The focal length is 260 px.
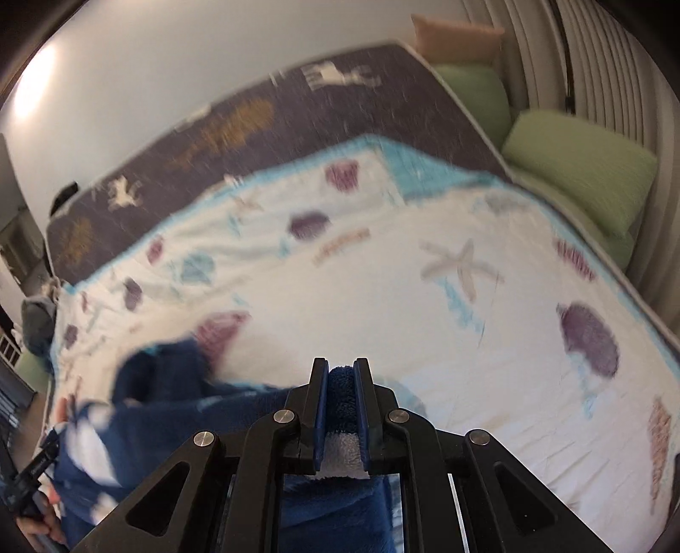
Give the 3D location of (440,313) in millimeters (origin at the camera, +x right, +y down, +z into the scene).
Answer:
(97, 13, 246)

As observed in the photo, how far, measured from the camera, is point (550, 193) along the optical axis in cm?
49.9

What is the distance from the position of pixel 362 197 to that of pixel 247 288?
35.7cm

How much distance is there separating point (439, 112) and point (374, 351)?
0.771m

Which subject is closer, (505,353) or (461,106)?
(505,353)

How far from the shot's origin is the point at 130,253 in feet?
2.154

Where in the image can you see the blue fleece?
[162,409]

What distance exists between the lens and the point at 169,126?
76.3 centimetres

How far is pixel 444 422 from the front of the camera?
0.165 meters

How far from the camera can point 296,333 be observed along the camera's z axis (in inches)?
10.36

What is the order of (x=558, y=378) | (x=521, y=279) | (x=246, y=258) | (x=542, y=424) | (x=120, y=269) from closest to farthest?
(x=542, y=424), (x=558, y=378), (x=521, y=279), (x=246, y=258), (x=120, y=269)

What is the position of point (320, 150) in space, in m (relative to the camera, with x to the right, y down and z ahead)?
(-0.058, -0.411, 0.638)

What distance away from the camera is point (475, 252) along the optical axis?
31.3 cm

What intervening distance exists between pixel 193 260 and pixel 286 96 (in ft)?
2.069

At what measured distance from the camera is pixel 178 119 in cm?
76.1

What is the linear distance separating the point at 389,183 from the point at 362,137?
0.180 m

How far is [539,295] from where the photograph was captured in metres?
0.252

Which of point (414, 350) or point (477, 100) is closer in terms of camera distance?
point (414, 350)
